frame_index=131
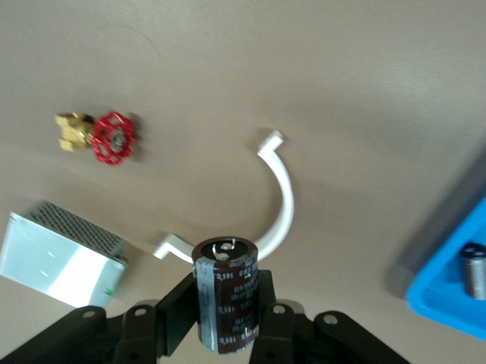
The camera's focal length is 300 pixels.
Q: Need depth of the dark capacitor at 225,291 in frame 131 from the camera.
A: About 12.3 cm
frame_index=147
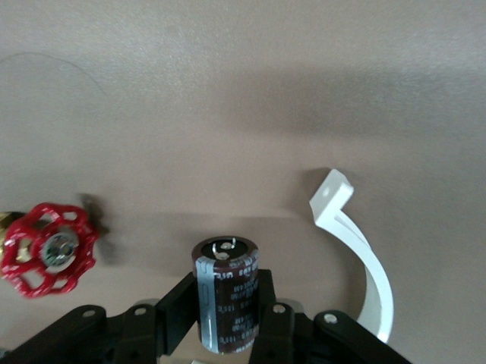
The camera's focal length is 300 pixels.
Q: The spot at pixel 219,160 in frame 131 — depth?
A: About 31.6 cm
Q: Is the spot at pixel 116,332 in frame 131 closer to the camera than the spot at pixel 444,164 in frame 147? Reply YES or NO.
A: YES
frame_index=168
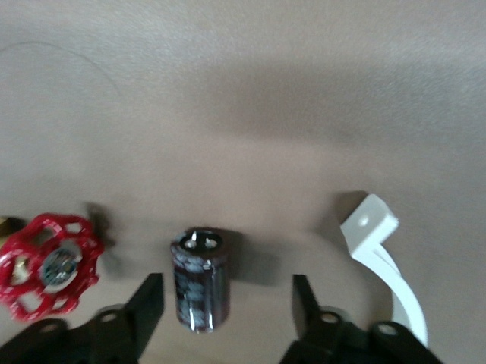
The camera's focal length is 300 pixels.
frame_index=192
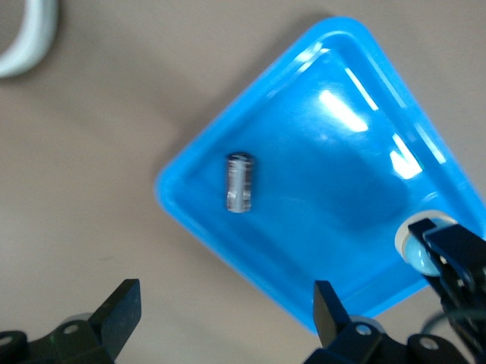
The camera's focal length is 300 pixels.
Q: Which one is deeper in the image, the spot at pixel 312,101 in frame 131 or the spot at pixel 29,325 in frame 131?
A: The spot at pixel 29,325 in frame 131
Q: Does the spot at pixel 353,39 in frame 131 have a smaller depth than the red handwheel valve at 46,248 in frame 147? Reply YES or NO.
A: NO
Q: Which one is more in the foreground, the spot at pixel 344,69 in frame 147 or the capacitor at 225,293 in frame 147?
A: The capacitor at 225,293 in frame 147
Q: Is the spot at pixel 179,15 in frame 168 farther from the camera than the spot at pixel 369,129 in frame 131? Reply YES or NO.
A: NO
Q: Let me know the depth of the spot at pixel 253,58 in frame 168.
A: About 13.0 cm
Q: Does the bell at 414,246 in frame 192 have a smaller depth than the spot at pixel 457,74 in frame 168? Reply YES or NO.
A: NO
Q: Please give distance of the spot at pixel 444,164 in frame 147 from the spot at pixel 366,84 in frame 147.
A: About 6.5 cm
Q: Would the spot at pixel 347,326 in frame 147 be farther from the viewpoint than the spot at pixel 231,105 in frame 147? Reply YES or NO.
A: NO
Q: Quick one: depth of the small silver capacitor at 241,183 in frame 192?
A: About 30.9 cm
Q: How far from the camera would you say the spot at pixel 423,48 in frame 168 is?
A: About 12.5 cm
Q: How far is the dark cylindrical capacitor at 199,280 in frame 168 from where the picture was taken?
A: About 13.3 cm
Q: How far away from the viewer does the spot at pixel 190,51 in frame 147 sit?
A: About 14.9 cm
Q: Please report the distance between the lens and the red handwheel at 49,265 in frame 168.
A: About 13.3 cm
